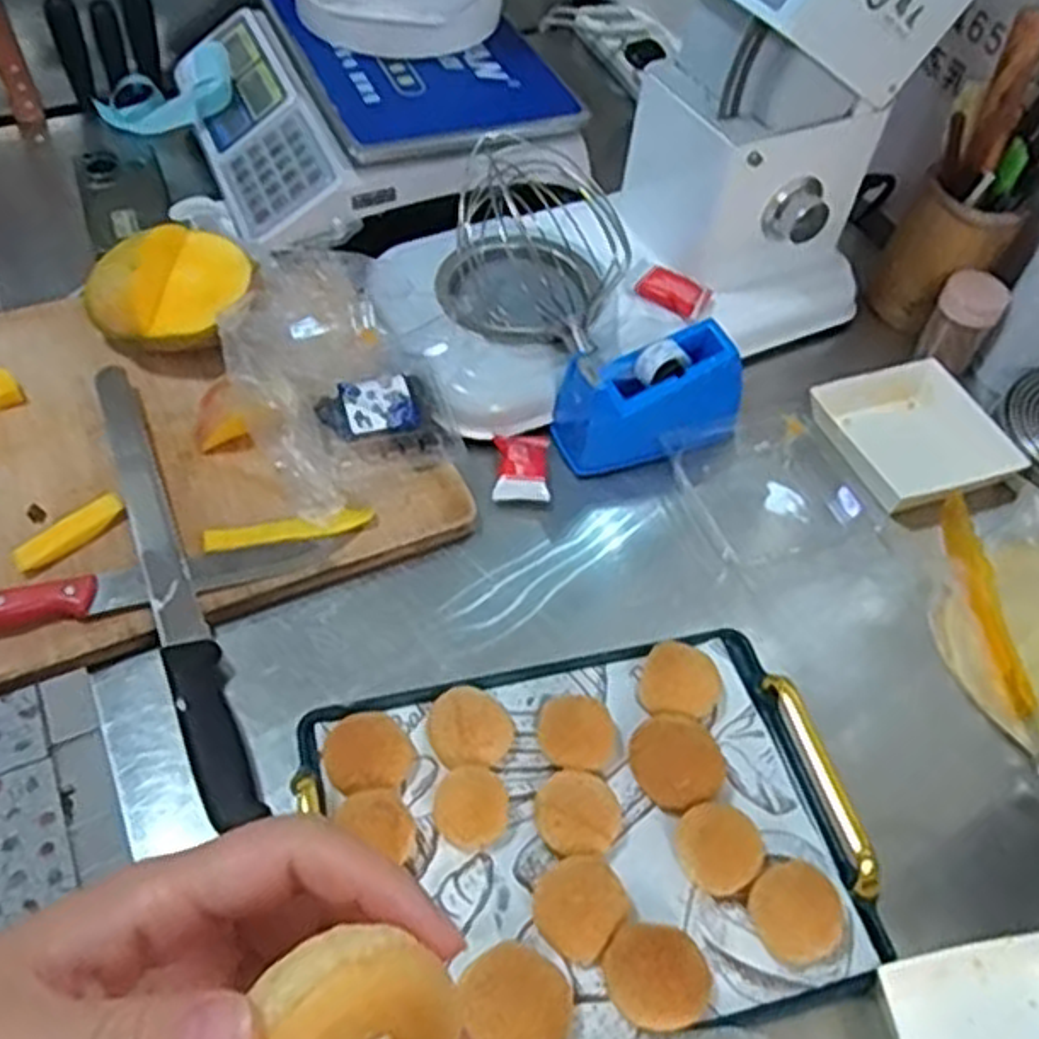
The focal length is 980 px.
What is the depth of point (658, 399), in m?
0.729
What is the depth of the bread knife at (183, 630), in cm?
65.0
